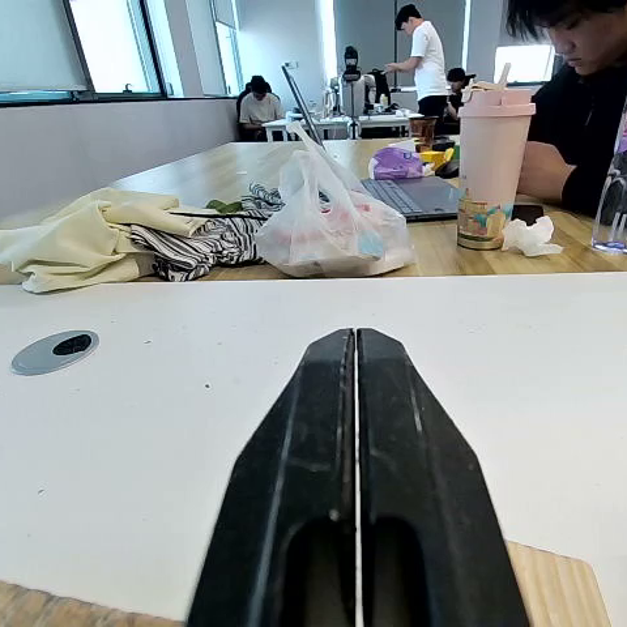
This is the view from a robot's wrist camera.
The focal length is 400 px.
<question>Suppose the planner mirrors the frame horizontally. Which side, right or left, holds the cup?</question>
<answer>left</answer>
<question>To reach the cup from the image centre, should the gripper move away from or towards the image's right edge?</question>
<answer>towards</answer>
